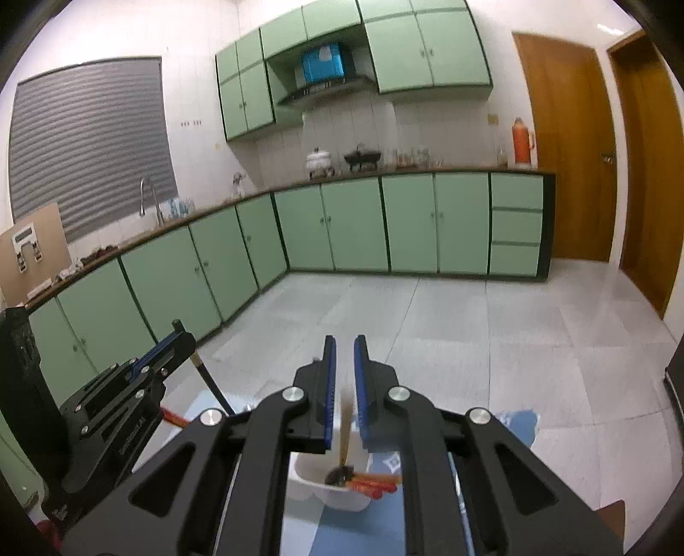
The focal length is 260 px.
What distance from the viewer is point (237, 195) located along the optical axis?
2281mm

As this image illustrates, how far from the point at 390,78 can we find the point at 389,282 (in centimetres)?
147.5

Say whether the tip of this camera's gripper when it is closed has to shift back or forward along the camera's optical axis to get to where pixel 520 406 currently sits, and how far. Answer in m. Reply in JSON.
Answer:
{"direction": "forward", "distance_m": 0.636}

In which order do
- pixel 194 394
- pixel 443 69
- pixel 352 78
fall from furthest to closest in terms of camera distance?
1. pixel 352 78
2. pixel 443 69
3. pixel 194 394

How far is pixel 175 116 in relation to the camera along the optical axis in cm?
157.2

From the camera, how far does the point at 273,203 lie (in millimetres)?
2101

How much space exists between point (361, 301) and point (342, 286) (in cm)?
28.3

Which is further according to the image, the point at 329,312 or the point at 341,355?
the point at 329,312

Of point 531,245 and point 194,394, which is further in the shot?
point 531,245

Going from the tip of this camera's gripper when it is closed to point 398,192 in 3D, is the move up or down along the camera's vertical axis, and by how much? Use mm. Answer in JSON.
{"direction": "up", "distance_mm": 618}

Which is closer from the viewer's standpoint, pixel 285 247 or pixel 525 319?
pixel 525 319

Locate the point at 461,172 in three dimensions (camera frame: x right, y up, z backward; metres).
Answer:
(0.740, 0.668, -1.414)

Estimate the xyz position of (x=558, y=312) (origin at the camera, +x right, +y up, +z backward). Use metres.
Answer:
(1.291, -0.199, -1.166)

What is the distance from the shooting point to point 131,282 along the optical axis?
106.4 cm

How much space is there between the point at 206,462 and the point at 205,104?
2.747m

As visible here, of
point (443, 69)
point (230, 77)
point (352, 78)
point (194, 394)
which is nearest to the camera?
point (194, 394)

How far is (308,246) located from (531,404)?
1.913m

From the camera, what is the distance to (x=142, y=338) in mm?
1123

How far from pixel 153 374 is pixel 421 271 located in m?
1.867

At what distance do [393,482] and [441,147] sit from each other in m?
2.228

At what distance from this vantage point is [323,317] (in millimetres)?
1622

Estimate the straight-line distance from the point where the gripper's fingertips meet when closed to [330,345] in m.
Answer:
0.020

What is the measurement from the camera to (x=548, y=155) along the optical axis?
57.04 inches

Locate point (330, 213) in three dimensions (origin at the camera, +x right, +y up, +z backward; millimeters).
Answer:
(-93, 502, -1942)

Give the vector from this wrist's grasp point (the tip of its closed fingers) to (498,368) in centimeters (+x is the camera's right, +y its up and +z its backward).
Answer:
(69.5, -36.2, -84.8)

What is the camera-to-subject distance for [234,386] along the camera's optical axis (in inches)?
45.26

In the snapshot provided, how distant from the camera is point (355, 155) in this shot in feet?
6.002
